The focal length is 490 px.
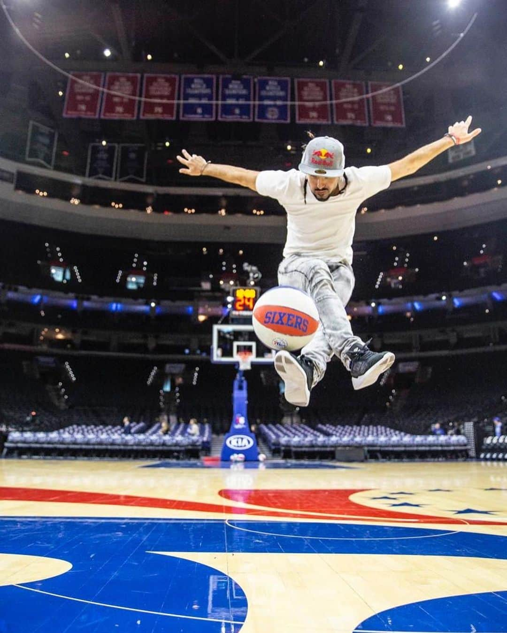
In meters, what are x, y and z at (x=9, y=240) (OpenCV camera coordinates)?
(-15.25, -4.77, 30.64)

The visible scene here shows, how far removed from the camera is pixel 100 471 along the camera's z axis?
1377 cm

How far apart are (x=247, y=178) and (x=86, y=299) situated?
31.0 m

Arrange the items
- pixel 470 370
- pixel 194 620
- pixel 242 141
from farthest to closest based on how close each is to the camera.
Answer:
pixel 470 370 → pixel 242 141 → pixel 194 620

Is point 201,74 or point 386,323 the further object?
point 386,323

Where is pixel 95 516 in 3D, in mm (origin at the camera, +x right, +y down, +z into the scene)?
(-2077, 2625, 6426)

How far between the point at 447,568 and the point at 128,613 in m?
2.57

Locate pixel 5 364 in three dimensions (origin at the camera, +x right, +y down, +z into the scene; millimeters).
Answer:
(-15245, 2962, 30172)

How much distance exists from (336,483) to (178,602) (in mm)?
8539

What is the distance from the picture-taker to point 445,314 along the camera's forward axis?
1249 inches

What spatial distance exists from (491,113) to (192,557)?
25.3 m

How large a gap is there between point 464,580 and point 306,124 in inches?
765

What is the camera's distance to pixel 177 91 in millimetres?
16047

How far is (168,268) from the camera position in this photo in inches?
1384

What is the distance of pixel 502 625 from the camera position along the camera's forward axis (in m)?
2.69

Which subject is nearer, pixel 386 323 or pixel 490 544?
pixel 490 544

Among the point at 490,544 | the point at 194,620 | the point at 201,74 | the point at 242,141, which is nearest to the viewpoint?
the point at 194,620

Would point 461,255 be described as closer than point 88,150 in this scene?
No

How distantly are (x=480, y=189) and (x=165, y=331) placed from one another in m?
20.9

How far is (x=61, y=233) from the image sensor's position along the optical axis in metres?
30.0

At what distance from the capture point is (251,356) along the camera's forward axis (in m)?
16.7

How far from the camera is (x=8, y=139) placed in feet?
84.9

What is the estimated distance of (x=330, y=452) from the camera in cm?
1977
